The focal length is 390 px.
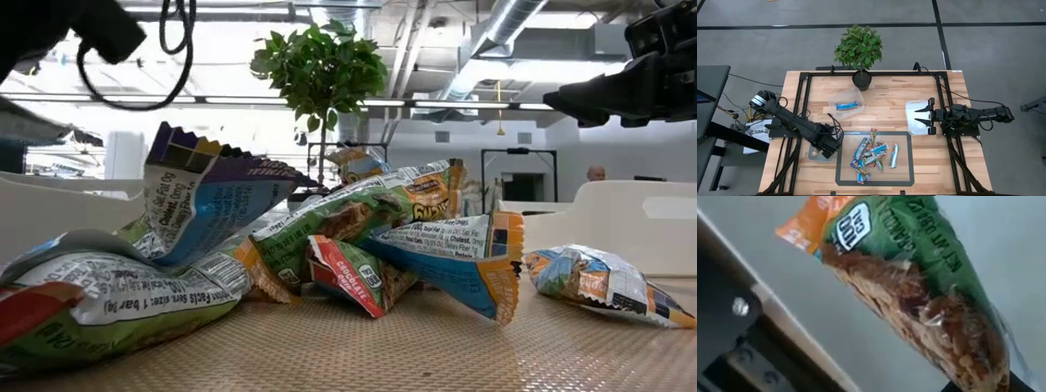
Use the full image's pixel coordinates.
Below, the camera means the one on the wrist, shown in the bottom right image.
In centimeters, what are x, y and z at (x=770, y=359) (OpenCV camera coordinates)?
(-5.9, 4.0, 25.0)

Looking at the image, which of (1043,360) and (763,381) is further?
(763,381)

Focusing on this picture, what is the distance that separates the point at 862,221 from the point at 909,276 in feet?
0.061

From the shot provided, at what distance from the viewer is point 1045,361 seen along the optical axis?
0.213m

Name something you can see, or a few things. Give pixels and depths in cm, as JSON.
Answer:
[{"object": "green-and-orange wrapped granola bar", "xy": [912, 282], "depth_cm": 8.8}]

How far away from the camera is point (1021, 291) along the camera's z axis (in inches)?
7.89

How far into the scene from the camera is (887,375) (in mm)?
251

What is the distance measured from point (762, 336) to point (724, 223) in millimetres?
69

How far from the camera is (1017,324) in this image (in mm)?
209

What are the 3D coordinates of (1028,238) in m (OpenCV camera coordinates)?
(0.079, -0.028, 0.188)

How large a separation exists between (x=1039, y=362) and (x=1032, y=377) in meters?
0.011

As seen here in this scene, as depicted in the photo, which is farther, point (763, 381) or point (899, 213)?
point (763, 381)

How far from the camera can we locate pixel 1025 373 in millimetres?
221

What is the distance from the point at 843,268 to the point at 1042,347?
158 millimetres

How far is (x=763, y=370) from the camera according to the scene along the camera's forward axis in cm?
25.4

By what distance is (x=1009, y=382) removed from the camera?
8.7 centimetres

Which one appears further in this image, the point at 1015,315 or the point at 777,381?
the point at 777,381

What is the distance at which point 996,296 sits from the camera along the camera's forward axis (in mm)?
206
